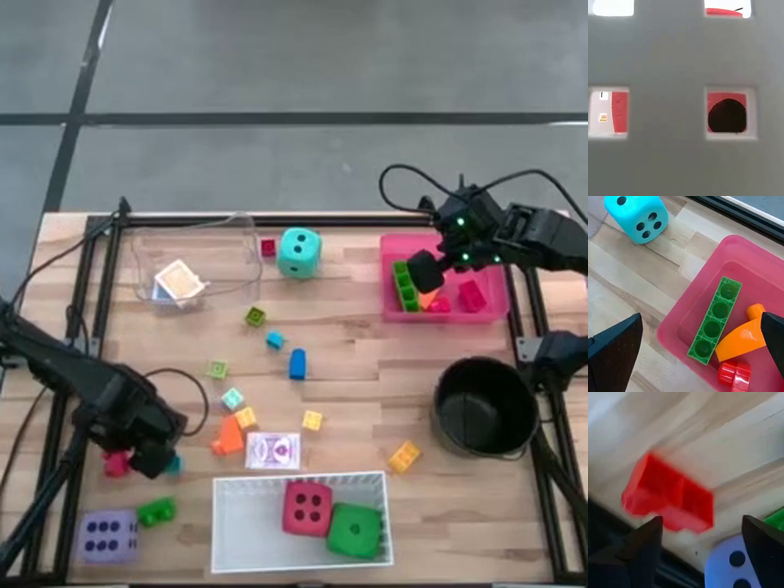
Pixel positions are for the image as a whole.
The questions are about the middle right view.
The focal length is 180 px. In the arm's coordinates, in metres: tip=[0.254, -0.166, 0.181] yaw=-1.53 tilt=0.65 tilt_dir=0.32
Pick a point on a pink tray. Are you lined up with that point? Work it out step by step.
Pink tray: at (696, 313)
Going straight down, the gripper lands at: (718, 332)
Offset right in the picture: about -0.038 m
Offset up in the picture: about 0.034 m
Picture right, in the arm's axes = (cos(yaw), sin(yaw)) = (cos(-1.53), sin(-1.53)) = (0.041, -0.999)
Picture up, in the arm's axes = (-sin(yaw), cos(yaw)) = (0.999, 0.041)
Move = offset right * picture right + offset up * picture up = -0.038 * (0.041, -0.999) + 0.034 * (0.999, 0.041) = (0.032, 0.039) m
Target = tip + move = (0.254, -0.166) + (0.032, 0.039) = (0.286, -0.127) m
Length of the move = sqrt(0.032^2 + 0.039^2) = 0.050 m
Lined up (within 0.02 m)? 0.050 >= 0.02, so no
